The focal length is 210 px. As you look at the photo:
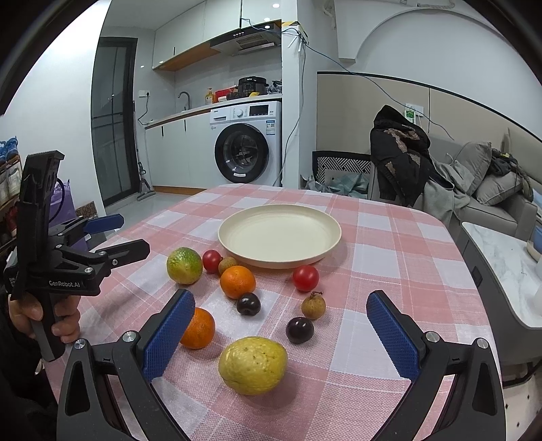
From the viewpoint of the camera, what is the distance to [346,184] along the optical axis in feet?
7.267

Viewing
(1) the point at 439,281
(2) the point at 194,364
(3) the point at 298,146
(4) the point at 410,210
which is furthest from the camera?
(3) the point at 298,146

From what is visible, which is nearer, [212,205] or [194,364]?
[194,364]

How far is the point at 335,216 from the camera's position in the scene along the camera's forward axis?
1.389ft

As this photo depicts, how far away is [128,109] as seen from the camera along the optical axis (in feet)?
5.938

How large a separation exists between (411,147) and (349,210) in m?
0.973

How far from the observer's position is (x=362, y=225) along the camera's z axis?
15.11 inches

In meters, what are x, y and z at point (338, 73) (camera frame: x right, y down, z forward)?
(0.663, -1.793, 1.755)

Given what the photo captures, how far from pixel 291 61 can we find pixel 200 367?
5.678 ft

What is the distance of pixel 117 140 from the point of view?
1.843 meters

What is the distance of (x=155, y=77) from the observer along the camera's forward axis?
6.358ft

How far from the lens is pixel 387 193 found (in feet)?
3.351

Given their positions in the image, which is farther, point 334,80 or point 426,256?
point 334,80

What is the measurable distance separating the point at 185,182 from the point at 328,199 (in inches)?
81.29

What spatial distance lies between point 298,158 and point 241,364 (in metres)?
1.548

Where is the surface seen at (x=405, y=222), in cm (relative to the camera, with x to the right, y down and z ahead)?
(28.1, -2.3, 40.2)

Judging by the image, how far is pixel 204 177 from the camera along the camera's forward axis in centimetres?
195.9
